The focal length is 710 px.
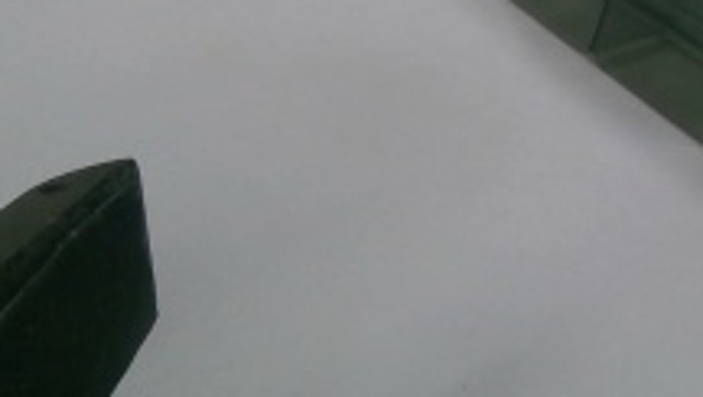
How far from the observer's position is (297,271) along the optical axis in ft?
0.607

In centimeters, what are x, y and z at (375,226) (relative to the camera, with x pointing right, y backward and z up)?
(0.7, -19.8, -0.7)

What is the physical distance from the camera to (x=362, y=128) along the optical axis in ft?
0.748

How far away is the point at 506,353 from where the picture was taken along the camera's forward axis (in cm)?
17.2

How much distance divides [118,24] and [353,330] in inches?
5.91

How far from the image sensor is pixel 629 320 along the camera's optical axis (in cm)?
18.2

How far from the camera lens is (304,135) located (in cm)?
22.3

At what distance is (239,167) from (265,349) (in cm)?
6.2

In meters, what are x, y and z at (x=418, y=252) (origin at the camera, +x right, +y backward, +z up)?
(0.018, -0.193, -0.014)

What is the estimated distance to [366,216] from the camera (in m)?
0.200

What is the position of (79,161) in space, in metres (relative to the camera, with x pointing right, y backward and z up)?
(-0.075, -0.206, 0.011)

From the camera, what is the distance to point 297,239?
19.3 centimetres

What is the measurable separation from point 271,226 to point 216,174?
1.01 inches

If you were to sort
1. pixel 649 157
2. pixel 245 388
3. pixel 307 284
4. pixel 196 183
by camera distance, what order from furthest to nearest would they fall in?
pixel 649 157, pixel 196 183, pixel 307 284, pixel 245 388

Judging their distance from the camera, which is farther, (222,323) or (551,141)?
(551,141)

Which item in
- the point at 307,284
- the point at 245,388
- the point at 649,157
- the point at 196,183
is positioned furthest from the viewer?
the point at 649,157

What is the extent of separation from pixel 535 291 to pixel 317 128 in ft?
0.281

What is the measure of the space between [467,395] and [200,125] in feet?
0.377

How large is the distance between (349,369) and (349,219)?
0.154 ft

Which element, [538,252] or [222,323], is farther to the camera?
[538,252]

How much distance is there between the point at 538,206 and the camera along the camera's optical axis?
0.209m

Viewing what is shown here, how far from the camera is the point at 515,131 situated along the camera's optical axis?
0.233 m
